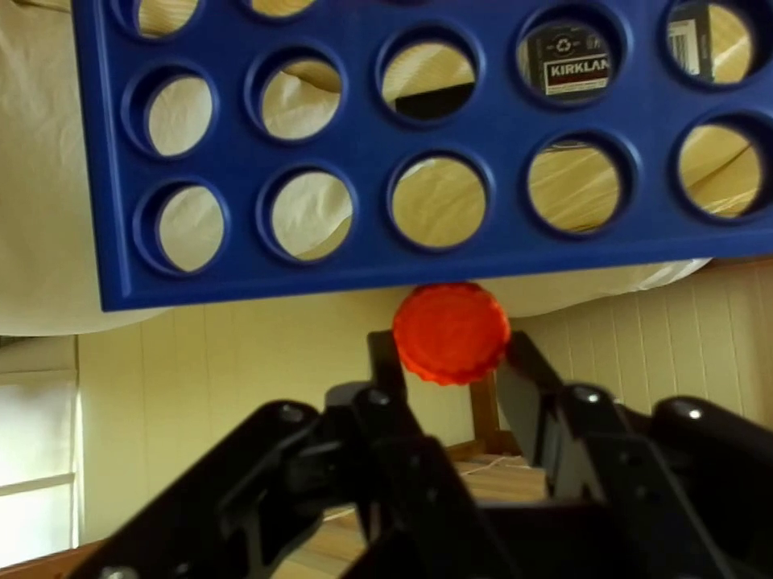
Edge to edge, the round orange-red chip spans 31 millimetres.
